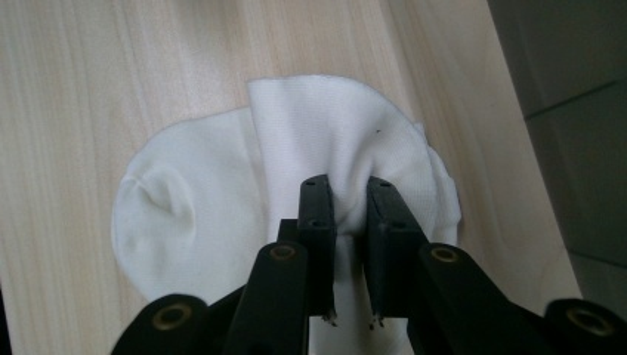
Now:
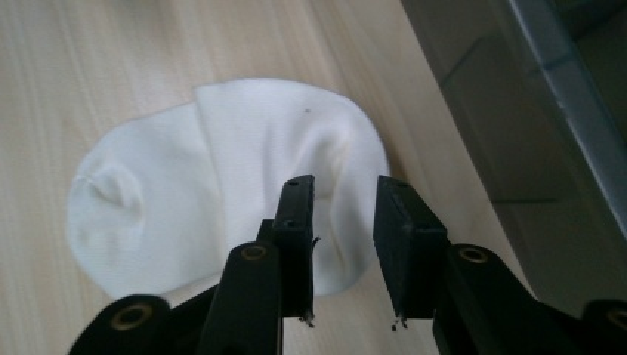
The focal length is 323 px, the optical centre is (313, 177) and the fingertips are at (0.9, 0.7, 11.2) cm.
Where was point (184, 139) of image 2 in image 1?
[240, 146]
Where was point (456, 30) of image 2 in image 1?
[574, 66]
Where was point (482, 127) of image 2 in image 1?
[581, 176]
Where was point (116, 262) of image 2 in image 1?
[163, 274]
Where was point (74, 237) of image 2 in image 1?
[121, 243]
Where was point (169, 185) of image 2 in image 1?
[222, 196]
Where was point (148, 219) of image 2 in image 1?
[199, 231]
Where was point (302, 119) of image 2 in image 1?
[368, 134]
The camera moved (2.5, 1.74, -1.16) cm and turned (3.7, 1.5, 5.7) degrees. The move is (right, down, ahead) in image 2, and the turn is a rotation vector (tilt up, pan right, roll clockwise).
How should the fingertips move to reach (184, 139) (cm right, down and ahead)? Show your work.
In image 1: (240, 146)
Lens distortion: small
Corrected for the turn = (240, 146) rotated by (-3.7, -1.5, -5.7) degrees = (230, 175)
Disparity in x = 230 - 184 = 46 px
Pixels from centre = 230 - 313 = -83 px
Depth = (focal length × move right - pixels from centre × move ahead) / disparity = (323 × 2.5 - (-83) × (-1.16)) / 46 = (807.5 - 96.28) / 46 = 711.22 / 46 = 15.5 cm
Right of the camera = (x - centre x) × depth / focal length = (184 - 313) × 15.5 / 323 = -6.2 cm
Down from the camera = (y - centre y) × depth / focal length = (139 - 177) × 15.5 / 323 = -1.8 cm
From the fingertips = (right, down, depth) - fingertips = (-6.2, -1.8, 15.5) - (0.9, 0.7, 11.2) = (-7.1, -2.5, 4.3) cm
Would the fingertips close on that exact spot? no
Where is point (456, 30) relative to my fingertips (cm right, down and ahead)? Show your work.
In image 1: (574, 66)
Lens distortion: small
Corrected for the turn = (574, 66) rotated by (-3.7, -1.5, -5.7) degrees = (544, 67)
Disparity in x = 544 - 456 = 88 px
Pixels from centre = 544 - 313 = 231 px
Depth = (focal length × move right - pixels from centre × move ahead) / disparity = (323 × 2.5 - 231 × (-1.16)) / 88 = (807.5 - (-267.96)) / 88 = 1075.46 / 88 = 12.2 cm
Right of the camera = (x - centre x) × depth / focal length = (456 - 313) × 12.2 / 323 = 5.4 cm
Down from the camera = (y - centre y) × depth / focal length = (30 - 177) × 12.2 / 323 = -5.6 cm
From the fingertips = (right, down, depth) - fingertips = (5.4, -5.6, 12.2) - (0.9, 0.7, 11.2) = (4.5, -6.3, 1.0) cm
Would the fingertips close on that exact spot? no
